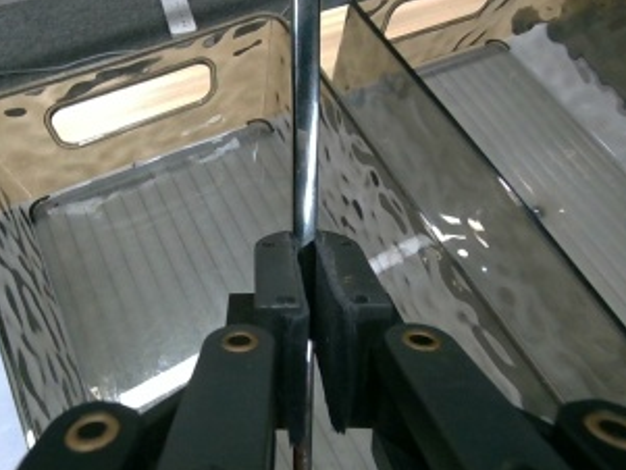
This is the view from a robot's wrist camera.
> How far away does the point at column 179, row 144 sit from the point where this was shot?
About 258mm.
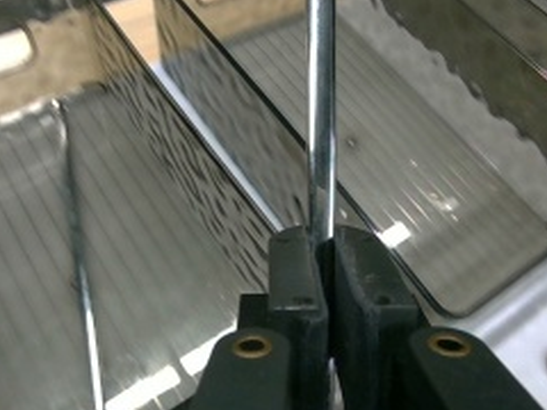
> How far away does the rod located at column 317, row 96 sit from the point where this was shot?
About 94mm.
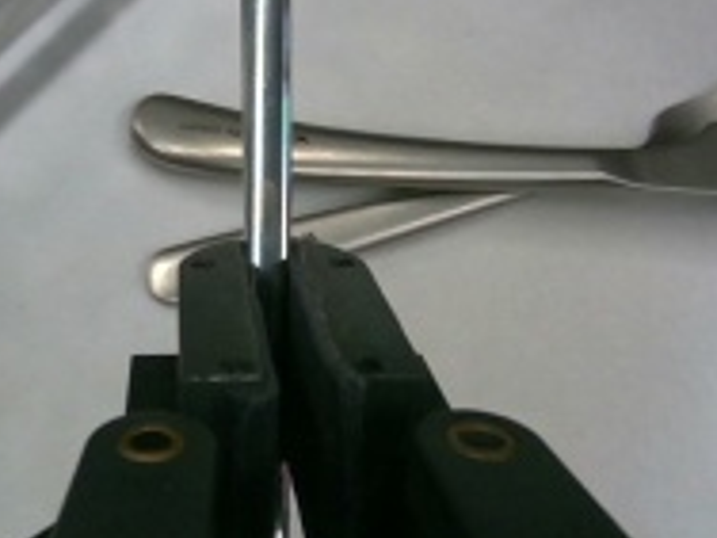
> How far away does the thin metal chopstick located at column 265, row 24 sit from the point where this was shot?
About 90mm.
